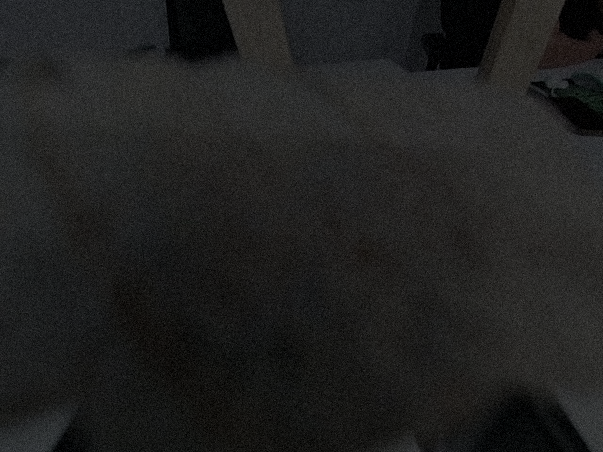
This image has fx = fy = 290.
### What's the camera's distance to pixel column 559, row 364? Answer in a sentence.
Pixel column 559, row 364 sits 6.6 cm from the camera.

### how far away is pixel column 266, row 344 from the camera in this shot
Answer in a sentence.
The distance between the lens and pixel column 266, row 344 is 7.0 cm.

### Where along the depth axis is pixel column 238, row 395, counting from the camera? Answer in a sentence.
Pixel column 238, row 395 is at a depth of 6.3 cm.

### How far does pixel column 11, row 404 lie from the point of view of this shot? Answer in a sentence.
From the look of it, pixel column 11, row 404 is 5.6 cm from the camera.

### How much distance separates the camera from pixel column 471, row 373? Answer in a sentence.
Pixel column 471, row 373 lies at roughly 6.6 cm from the camera.

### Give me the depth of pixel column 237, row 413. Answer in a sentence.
The depth of pixel column 237, row 413 is 6.1 cm.

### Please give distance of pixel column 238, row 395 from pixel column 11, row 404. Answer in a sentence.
The straight-line distance between pixel column 238, row 395 and pixel column 11, row 404 is 4.5 cm.

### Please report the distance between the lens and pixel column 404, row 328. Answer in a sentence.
Along the camera's viewing axis, pixel column 404, row 328 is 7.4 cm out.

